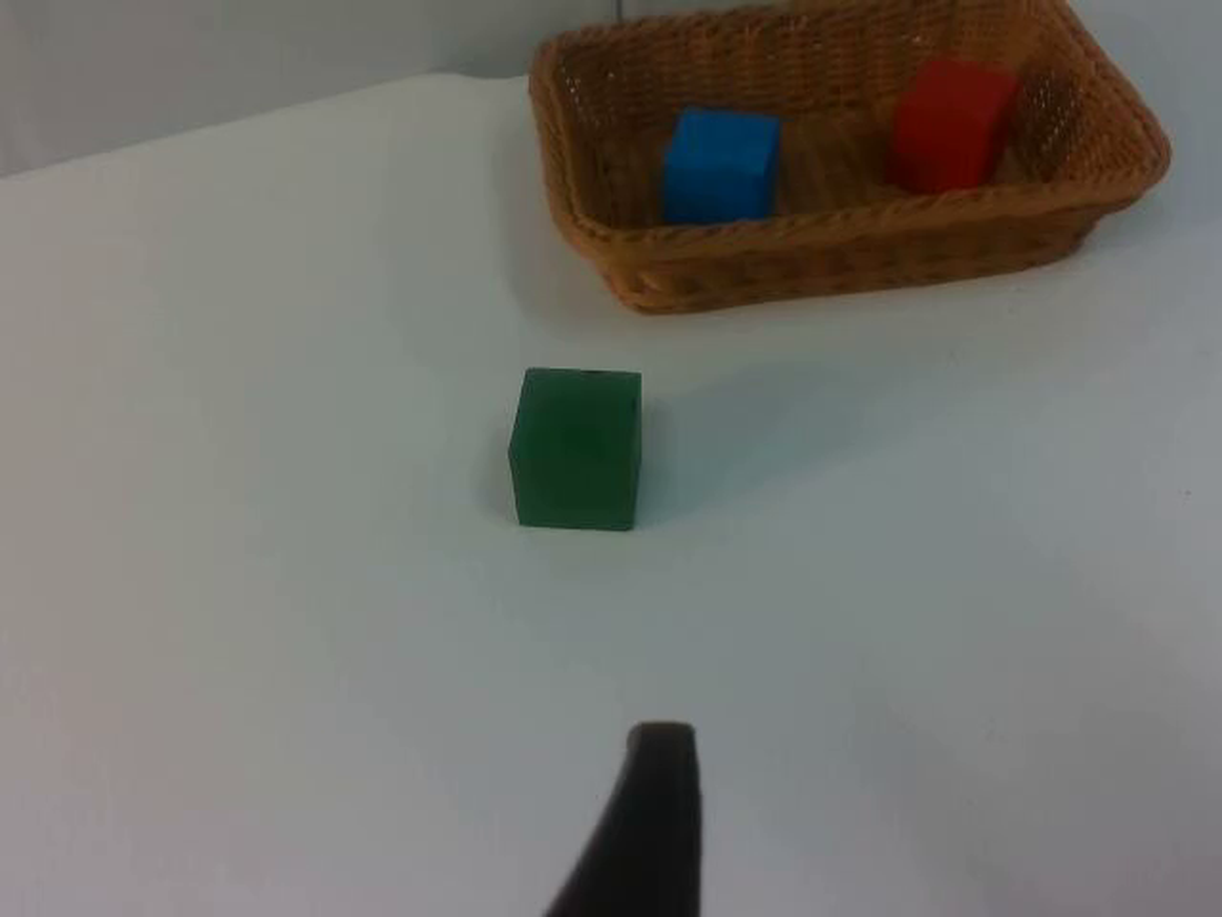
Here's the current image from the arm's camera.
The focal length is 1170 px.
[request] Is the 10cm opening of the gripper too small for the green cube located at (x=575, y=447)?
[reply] no
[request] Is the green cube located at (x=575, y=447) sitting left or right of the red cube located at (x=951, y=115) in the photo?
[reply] left
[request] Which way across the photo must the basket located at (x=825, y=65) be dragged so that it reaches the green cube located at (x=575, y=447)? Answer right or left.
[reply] left
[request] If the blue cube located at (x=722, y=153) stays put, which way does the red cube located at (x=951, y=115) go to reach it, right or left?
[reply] left
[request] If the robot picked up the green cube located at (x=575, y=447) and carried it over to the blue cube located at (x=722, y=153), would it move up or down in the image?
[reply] up
